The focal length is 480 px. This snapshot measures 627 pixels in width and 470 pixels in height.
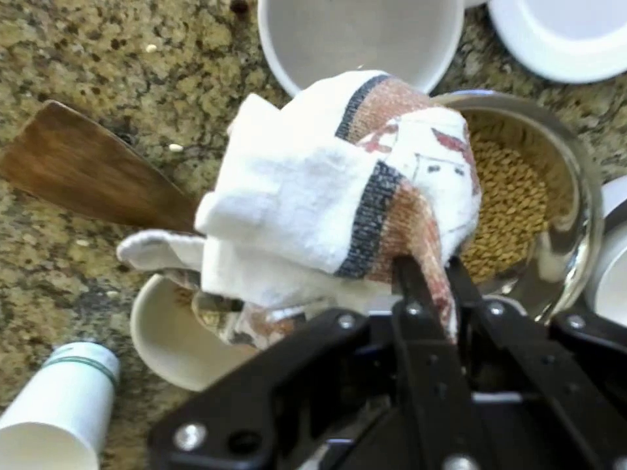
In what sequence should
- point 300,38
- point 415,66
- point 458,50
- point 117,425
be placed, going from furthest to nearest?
point 117,425 > point 458,50 > point 300,38 > point 415,66

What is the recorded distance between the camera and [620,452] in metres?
0.069

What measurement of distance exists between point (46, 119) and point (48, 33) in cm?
5.8

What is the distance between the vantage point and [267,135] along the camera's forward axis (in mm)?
162

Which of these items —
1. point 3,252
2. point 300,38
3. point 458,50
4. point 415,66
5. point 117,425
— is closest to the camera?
point 415,66

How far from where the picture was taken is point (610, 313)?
42.2cm

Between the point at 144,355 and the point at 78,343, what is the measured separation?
0.099 m

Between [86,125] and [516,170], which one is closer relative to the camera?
[86,125]

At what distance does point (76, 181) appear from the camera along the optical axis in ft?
1.217

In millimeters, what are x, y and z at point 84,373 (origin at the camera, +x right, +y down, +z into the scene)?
(-186, 113, 402)

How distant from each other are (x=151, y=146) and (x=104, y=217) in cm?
6.8

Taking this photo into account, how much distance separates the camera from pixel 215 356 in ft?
1.383

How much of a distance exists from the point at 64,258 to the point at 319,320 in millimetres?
352

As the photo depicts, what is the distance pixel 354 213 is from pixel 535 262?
1.009 feet

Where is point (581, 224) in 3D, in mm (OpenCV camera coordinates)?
(212, -8, 368)

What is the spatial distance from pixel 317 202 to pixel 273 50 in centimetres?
15.2

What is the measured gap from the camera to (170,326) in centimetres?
40.4

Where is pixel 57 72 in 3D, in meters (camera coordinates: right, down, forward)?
(-0.181, -0.115, 0.350)

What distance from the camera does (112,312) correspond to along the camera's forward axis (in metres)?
0.431

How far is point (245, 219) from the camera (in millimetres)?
160

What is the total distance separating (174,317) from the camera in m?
0.408

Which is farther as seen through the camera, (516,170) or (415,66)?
(516,170)

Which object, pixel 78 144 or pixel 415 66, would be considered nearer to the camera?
pixel 415 66
